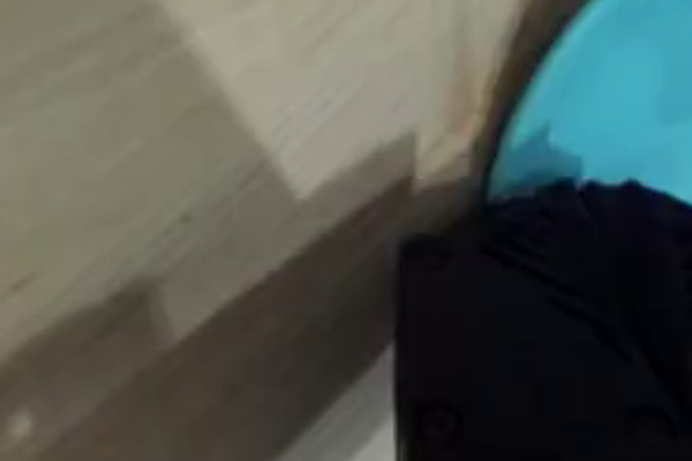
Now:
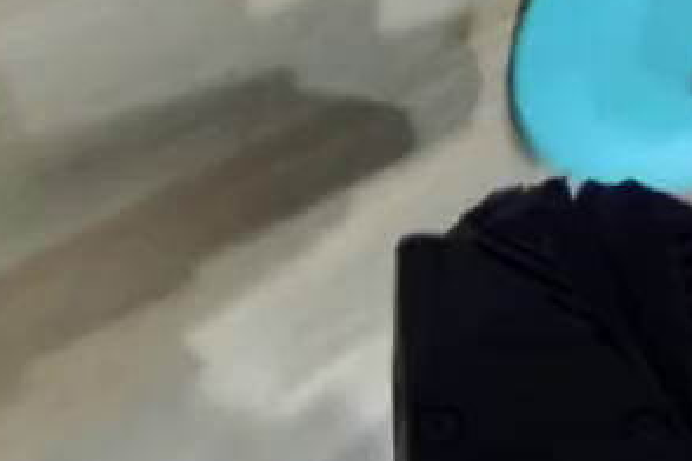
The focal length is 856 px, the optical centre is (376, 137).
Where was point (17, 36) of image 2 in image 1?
out of view
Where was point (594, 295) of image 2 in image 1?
on the gripper
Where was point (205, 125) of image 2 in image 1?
[170, 286]
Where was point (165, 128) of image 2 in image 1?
[118, 299]
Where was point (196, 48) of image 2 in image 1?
[146, 187]
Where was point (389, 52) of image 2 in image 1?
[379, 154]
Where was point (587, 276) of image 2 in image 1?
on the gripper
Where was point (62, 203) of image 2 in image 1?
out of view
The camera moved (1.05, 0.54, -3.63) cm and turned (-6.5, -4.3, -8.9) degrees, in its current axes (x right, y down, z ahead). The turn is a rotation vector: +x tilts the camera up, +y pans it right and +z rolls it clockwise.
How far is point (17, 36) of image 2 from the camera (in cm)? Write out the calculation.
Same point in image 1: out of view, so can't triangulate
Depth ~ 12.9 cm
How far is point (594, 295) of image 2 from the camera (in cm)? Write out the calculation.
Same point in image 1: it moves with the camera, so can't triangulate
Depth ~ 15.4 cm
